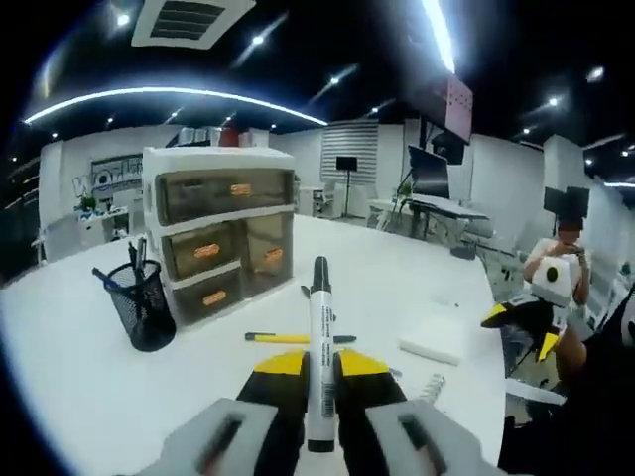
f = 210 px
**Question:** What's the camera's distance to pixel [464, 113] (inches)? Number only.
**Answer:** 28.6

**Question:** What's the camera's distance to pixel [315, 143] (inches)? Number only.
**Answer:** 195.1

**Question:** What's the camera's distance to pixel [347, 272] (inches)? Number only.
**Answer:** 17.8

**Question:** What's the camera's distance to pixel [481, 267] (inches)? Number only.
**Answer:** 20.4

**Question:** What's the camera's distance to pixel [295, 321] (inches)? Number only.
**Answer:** 11.2

